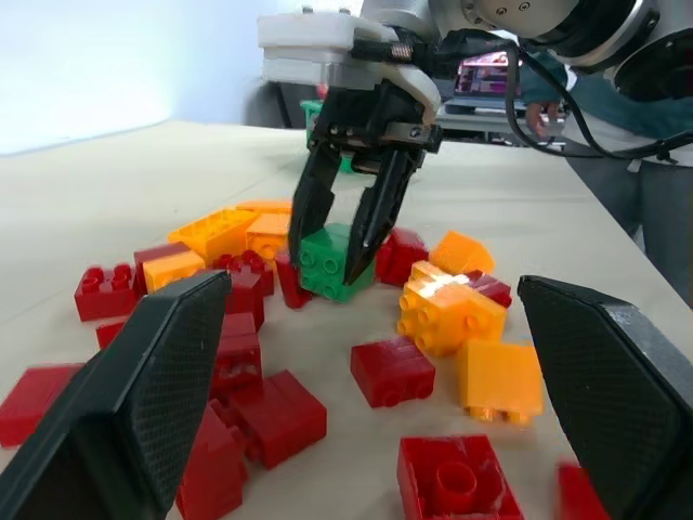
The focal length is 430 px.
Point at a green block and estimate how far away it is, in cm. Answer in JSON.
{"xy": [323, 249], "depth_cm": 23.5}
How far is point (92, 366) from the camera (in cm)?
6.1
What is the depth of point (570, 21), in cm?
23.7
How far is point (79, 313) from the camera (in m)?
0.236
